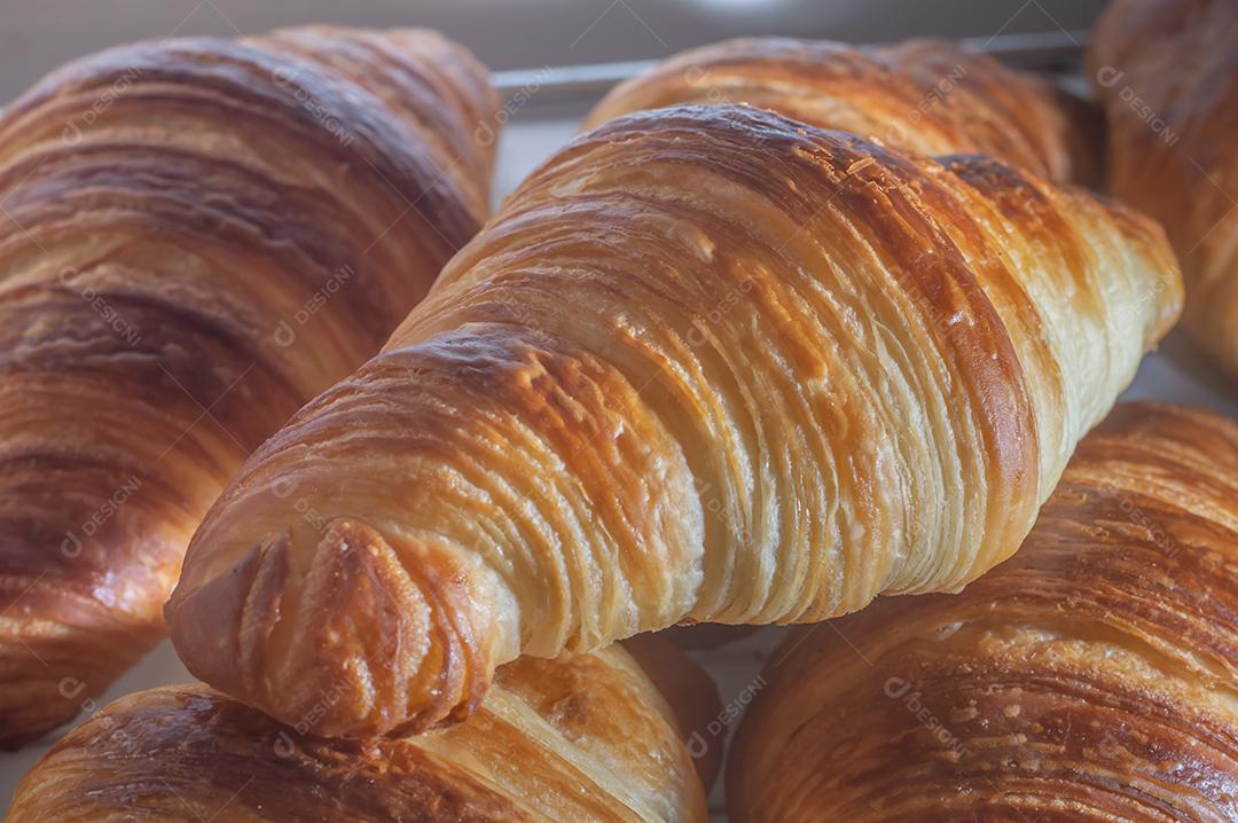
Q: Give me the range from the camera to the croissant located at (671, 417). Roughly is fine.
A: Somewhere near 27 cm.
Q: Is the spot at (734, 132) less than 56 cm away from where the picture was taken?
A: Yes.
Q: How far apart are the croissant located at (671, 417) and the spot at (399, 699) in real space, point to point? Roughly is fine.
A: approx 5 cm
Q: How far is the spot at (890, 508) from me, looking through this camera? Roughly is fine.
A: I'd estimate 27 cm.
